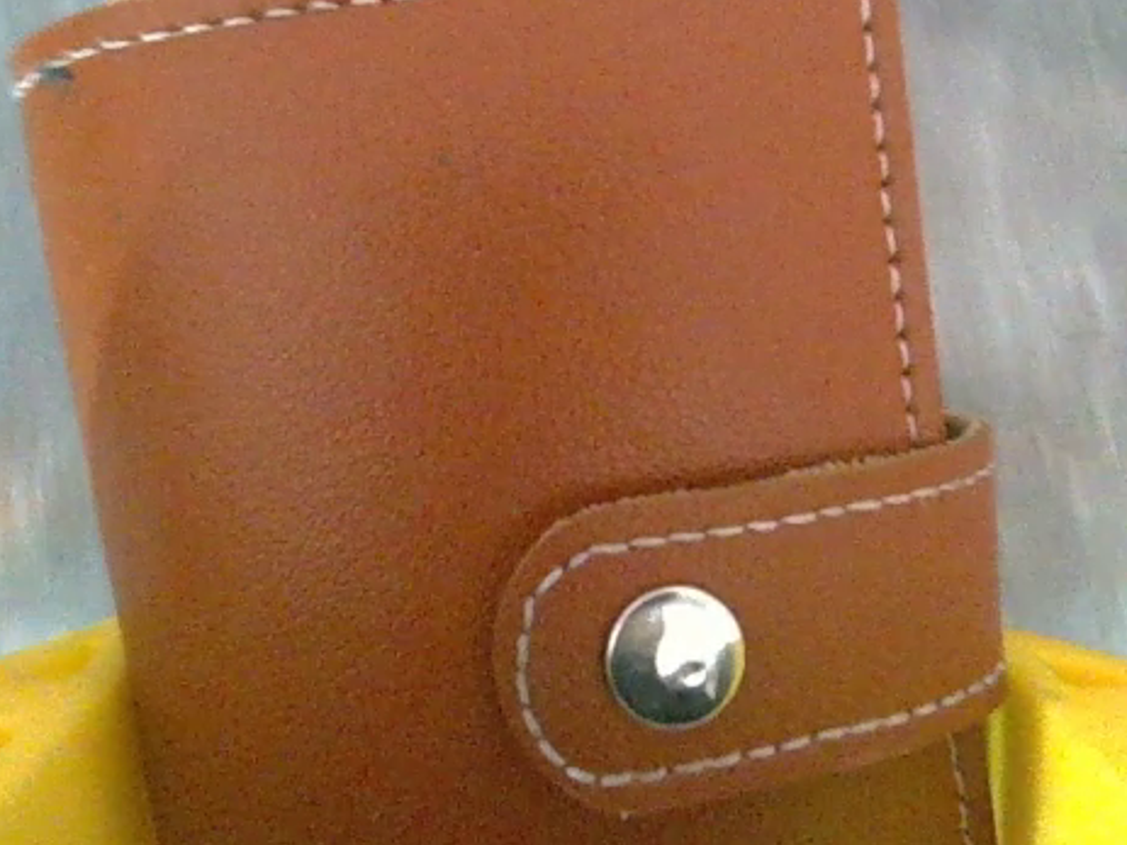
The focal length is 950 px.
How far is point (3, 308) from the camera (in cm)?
10.0
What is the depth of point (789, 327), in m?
0.073
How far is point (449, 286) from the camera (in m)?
0.069
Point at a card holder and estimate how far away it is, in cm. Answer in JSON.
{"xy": [500, 420], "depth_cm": 6.9}
